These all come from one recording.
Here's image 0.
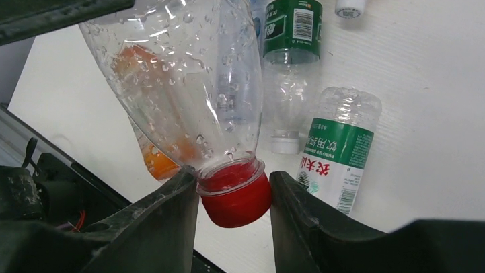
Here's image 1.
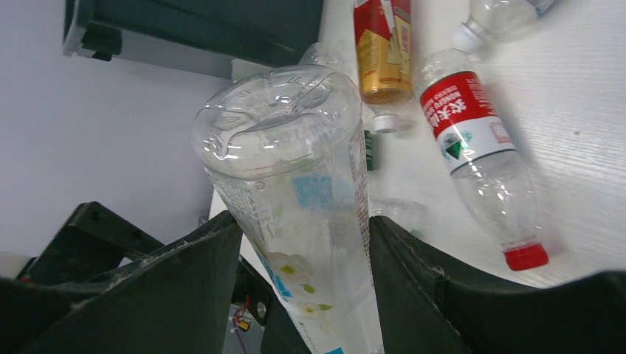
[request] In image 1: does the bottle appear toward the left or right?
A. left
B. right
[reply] B
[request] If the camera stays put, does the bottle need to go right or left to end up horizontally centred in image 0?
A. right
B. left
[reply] B
